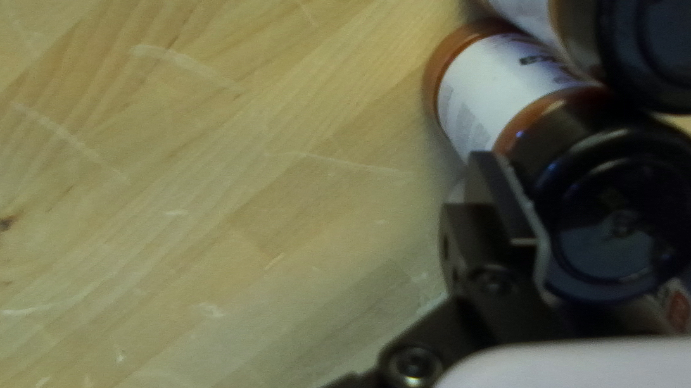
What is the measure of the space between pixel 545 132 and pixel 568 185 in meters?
0.014

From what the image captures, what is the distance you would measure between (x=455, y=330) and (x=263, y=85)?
143mm

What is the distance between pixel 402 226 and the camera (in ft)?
0.859

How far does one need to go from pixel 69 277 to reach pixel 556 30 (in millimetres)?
201

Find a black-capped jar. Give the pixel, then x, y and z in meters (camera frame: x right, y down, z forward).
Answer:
(497, 100), at (0.039, -0.024, 0.172)

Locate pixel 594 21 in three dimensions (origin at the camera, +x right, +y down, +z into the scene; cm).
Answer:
(4.7, -3.3, 12.6)

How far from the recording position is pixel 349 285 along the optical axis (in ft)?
0.889

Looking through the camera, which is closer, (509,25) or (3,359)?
(509,25)

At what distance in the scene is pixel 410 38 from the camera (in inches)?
9.03

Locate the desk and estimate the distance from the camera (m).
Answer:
(123,237), 0.252 m

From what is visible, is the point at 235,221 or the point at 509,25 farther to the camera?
the point at 235,221

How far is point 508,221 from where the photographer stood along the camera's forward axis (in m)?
0.124

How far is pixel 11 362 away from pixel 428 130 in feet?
0.629

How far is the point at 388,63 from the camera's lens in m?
0.233

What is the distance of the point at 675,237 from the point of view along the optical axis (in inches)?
5.76

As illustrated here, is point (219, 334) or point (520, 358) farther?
point (219, 334)

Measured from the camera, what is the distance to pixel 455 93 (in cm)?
20.0

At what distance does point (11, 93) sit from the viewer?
0.736 ft

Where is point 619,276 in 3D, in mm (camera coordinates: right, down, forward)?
(61, 18, 149)
